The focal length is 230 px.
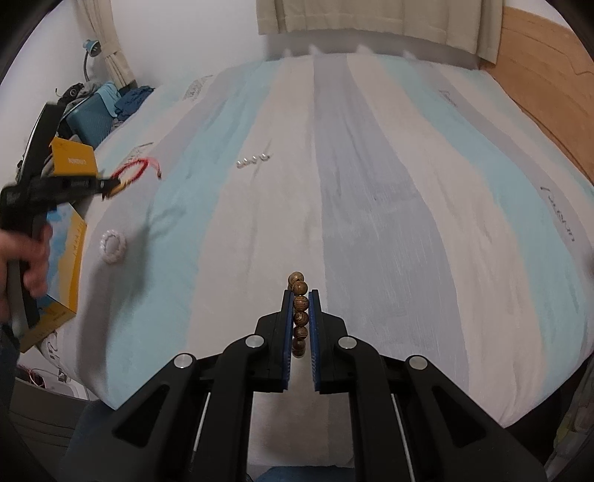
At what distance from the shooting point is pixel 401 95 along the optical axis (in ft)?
1.82

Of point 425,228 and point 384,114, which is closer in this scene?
point 425,228

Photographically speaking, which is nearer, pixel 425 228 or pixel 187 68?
pixel 425 228

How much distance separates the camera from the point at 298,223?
280mm

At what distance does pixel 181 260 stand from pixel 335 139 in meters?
0.34

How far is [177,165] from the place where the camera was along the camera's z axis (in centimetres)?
40.5

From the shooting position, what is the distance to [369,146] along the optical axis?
37.5 centimetres

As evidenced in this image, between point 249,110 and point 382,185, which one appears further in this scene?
point 249,110

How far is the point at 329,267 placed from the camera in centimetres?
24.4

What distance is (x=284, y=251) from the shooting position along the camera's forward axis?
25.9cm

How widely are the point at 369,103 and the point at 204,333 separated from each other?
627 mm

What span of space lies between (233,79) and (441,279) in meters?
1.01

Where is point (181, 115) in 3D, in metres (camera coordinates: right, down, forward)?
(-0.426, -0.442, 0.626)

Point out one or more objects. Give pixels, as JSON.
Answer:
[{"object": "teal suitcase", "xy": [89, 119]}, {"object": "wooden bead bracelet", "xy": [300, 302]}, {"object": "wooden headboard", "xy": [550, 74]}, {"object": "white bead bracelet", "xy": [111, 246]}]

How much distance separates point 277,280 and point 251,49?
1.21 metres

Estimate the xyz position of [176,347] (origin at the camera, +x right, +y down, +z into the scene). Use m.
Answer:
(-0.139, 0.115, 0.201)

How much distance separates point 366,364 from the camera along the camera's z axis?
0.200 ft

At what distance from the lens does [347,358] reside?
0.07 meters
